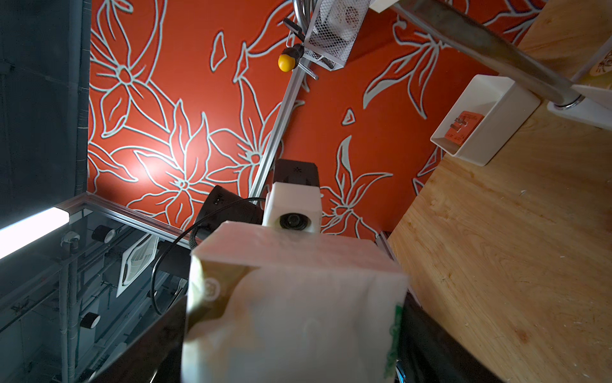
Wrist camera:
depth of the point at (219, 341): 72 mm
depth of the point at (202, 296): 71 mm
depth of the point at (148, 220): 710 mm
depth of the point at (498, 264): 342 mm
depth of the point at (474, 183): 439 mm
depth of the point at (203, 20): 509 mm
